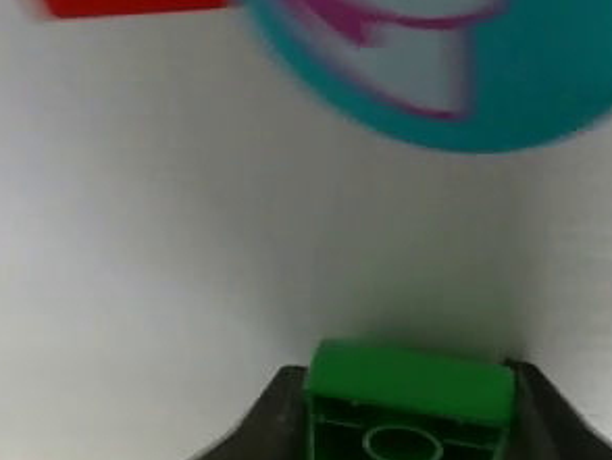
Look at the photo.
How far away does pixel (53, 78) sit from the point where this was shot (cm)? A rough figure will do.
Pixel (53, 78) lies at roughly 12 cm from the camera.
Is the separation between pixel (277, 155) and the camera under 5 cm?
nope
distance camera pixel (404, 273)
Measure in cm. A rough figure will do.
Along the camera's viewing axis, pixel (404, 273) is 13 cm out.
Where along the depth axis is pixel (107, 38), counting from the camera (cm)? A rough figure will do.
As far as I can tell, pixel (107, 38) is 12 cm from the camera.
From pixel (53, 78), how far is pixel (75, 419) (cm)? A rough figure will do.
The distance of pixel (53, 78) from pixel (75, 419) is about 10 cm.
